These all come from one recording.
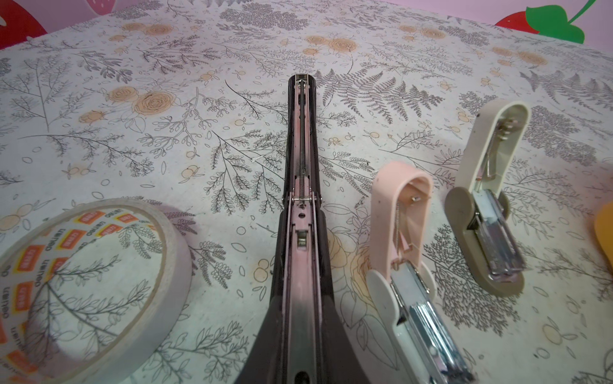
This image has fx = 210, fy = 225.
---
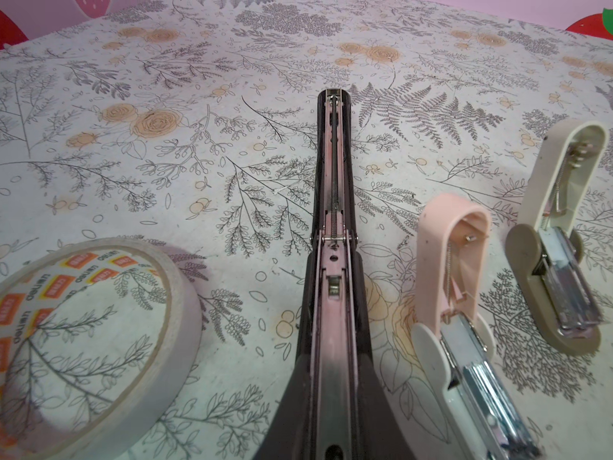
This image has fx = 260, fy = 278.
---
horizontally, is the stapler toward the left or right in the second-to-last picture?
right
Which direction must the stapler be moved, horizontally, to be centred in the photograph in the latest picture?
left
